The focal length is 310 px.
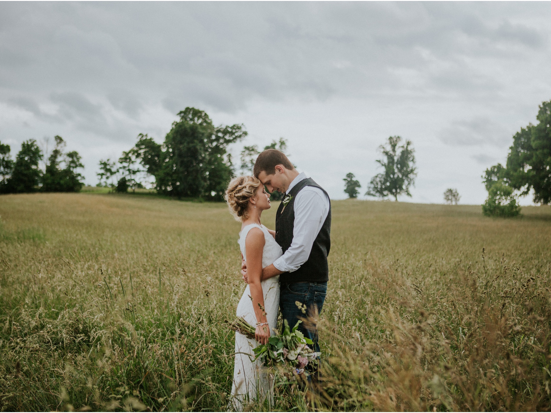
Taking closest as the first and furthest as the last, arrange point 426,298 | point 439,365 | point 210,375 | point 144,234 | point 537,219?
point 439,365 → point 210,375 → point 426,298 → point 144,234 → point 537,219

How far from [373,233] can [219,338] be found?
1333 centimetres

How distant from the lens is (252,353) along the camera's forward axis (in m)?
2.61

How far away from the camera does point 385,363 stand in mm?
2105

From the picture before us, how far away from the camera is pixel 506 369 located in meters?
2.41

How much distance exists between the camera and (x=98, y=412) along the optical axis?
245 centimetres

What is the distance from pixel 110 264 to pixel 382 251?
671cm

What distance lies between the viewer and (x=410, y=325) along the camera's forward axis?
2.35 meters

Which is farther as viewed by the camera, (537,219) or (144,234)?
(537,219)

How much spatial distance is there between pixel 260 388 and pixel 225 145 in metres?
64.8

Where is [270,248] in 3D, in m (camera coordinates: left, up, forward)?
(0.05, -0.36, 2.66)

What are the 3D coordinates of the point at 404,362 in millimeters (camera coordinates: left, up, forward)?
(-730, -879, 1770)

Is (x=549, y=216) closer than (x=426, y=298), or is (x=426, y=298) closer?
(x=426, y=298)

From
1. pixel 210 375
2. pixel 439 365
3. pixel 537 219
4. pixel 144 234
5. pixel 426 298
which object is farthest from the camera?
pixel 537 219

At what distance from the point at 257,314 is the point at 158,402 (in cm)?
118

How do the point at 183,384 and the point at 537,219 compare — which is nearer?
the point at 183,384

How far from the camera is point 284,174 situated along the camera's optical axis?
2914 millimetres

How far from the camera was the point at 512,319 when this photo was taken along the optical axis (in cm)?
247

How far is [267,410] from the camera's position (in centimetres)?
238

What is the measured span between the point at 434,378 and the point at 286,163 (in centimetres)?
202

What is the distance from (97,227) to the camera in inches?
543

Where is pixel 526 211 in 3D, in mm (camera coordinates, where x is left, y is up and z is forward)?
(-31102, -602, 39144)

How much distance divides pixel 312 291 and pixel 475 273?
3.31 m
